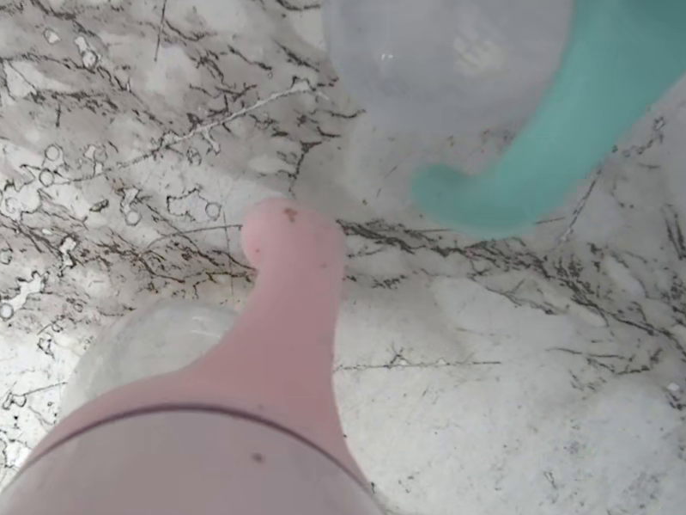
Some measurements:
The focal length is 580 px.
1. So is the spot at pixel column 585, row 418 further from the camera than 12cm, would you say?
yes
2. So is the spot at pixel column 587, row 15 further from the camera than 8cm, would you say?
yes
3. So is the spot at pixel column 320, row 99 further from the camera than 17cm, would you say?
yes
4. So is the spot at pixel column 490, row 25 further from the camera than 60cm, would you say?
no
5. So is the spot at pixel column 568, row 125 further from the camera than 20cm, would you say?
no
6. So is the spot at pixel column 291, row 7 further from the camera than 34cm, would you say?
no
